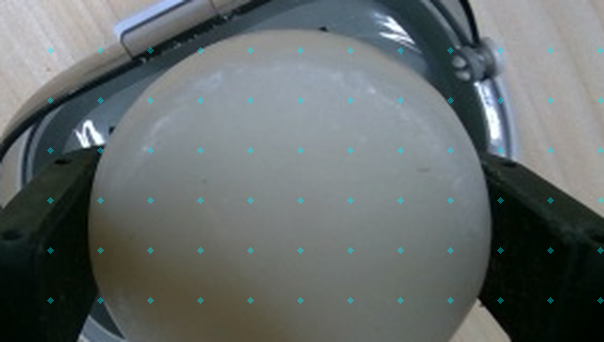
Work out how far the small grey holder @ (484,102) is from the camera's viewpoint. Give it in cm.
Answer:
~13.4 centimeters
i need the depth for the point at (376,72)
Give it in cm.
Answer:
~7.4 centimeters
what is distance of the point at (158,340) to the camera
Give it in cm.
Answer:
~8.1 centimeters
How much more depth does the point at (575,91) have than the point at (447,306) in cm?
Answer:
~10.0 centimeters
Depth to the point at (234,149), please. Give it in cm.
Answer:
~7.1 centimeters
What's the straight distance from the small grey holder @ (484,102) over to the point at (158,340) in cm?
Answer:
~9.8 centimeters
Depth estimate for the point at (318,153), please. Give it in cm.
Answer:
~7.3 centimeters
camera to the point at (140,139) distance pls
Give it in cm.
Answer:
~7.2 centimeters
